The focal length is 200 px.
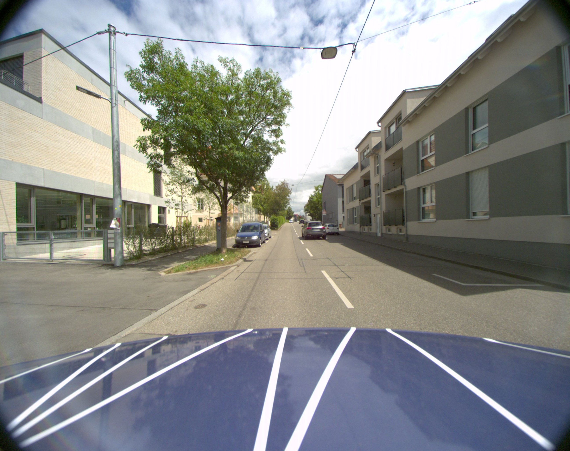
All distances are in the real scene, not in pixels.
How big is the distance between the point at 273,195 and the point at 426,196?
30735mm

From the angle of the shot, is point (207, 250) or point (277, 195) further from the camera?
point (277, 195)

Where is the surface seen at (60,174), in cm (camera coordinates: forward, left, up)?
(1128, 1273, 301)

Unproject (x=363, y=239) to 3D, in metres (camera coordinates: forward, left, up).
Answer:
(17.59, -6.81, -1.05)

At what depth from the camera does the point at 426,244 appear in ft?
38.8

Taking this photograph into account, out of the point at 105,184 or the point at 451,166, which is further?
the point at 105,184

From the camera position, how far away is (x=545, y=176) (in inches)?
246

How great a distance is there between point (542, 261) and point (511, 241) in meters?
1.03

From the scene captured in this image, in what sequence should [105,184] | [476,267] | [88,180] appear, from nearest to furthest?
[476,267] < [88,180] < [105,184]

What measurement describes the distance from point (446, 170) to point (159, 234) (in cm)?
1443

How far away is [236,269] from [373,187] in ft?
53.5

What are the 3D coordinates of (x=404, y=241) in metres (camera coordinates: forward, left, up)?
(14.01, -8.31, -0.96)

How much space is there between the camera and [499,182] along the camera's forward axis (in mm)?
7610

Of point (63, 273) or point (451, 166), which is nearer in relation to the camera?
point (63, 273)

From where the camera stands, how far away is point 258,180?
36.2 feet

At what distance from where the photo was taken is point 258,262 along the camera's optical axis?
9032mm

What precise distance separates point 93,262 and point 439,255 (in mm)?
15597

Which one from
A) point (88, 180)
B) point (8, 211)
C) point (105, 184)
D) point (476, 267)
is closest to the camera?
point (476, 267)

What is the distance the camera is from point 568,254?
5.78 m

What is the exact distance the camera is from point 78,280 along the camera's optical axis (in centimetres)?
624

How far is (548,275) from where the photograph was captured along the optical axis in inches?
230

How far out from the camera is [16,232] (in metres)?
9.40

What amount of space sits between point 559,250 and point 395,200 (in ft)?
36.4
